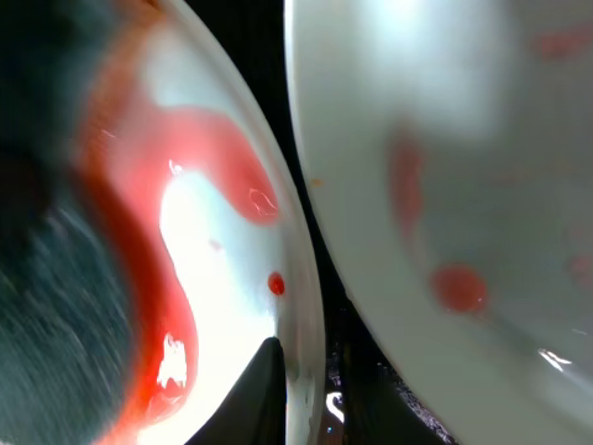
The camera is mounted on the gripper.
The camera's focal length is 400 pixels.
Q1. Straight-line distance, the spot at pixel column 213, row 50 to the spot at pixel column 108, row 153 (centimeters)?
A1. Around 3.6 centimeters.

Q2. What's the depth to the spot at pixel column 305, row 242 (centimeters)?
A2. It's about 8.5 centimeters away.

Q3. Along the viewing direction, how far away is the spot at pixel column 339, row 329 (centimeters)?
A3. Its depth is about 8.9 centimeters.

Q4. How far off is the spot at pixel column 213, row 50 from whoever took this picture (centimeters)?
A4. Maybe 8.4 centimeters.

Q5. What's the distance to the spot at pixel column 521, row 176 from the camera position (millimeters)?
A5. About 74 millimeters from the camera.

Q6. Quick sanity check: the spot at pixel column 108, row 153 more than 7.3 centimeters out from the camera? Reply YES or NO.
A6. YES

